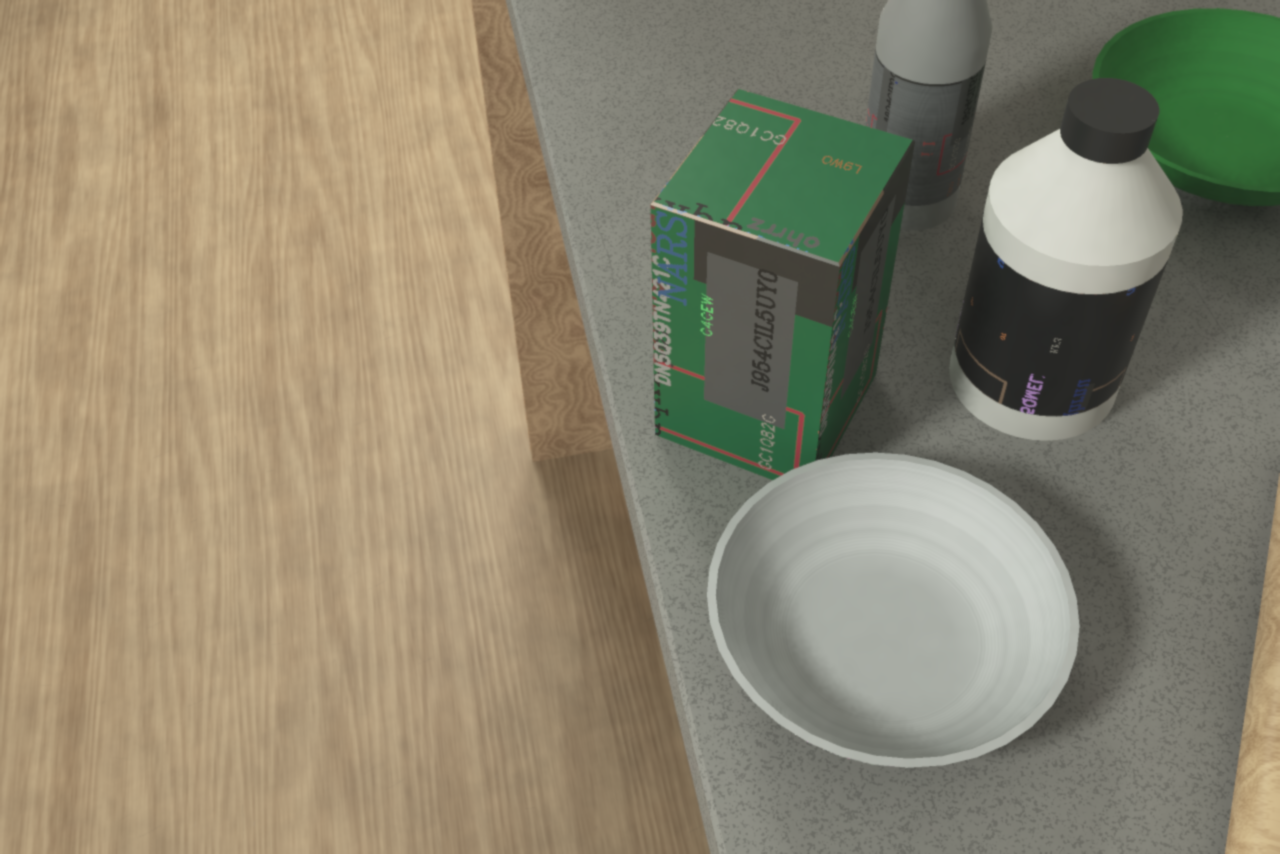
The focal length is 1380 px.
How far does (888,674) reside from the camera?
0.482 meters

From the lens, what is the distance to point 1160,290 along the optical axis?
603mm

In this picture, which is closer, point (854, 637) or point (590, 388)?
point (854, 637)

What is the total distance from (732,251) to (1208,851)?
0.247 meters

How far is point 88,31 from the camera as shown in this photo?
1.974 meters

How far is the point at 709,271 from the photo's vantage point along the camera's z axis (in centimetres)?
47.2

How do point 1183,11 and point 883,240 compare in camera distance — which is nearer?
point 883,240

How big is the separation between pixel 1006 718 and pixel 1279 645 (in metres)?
0.097

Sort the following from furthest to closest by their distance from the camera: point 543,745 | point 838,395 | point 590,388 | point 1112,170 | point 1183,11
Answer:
point 590,388 → point 543,745 → point 1183,11 → point 838,395 → point 1112,170

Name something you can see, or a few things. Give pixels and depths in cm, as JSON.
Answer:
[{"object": "box", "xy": [773, 282], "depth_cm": 46.1}, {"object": "bowl", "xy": [893, 610], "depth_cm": 49.8}]

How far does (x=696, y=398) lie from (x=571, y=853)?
76.6 centimetres

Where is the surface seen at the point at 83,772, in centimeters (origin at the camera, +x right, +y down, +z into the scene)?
(-50.2, 31.2, 124.5)

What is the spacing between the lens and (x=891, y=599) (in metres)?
0.501

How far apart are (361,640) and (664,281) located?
0.921 meters

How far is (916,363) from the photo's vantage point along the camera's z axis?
0.579 metres

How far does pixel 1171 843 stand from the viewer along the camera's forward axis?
44.5 cm

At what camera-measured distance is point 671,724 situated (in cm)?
126.3

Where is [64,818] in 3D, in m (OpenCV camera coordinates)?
(-0.507, 0.345, 1.218)
